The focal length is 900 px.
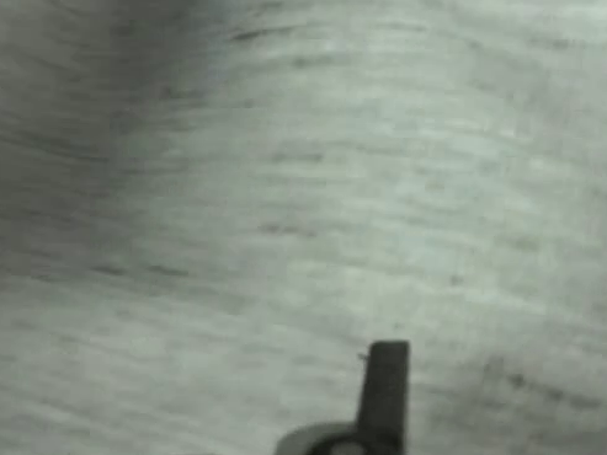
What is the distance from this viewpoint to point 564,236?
0.20 m

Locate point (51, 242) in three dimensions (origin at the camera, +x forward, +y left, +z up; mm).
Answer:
(242, 63, -4)

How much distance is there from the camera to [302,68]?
0.23 m

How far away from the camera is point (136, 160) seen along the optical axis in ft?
0.81

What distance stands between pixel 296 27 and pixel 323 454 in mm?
142

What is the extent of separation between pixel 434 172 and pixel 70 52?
0.407 feet

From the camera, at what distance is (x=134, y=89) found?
260 mm

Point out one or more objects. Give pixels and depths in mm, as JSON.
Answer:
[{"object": "curtain", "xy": [438, 129], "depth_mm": 212}]

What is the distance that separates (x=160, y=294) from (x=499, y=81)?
96 millimetres

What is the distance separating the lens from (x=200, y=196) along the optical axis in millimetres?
232

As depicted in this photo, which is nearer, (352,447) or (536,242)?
(352,447)

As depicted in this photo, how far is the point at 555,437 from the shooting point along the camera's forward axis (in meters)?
0.17

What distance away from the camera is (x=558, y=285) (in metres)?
0.19

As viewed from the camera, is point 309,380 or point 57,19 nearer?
point 309,380

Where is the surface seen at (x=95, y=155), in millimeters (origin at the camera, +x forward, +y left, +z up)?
(254, 55, 19)

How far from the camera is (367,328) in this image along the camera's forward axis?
201 mm

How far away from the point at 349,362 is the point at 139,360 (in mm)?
49
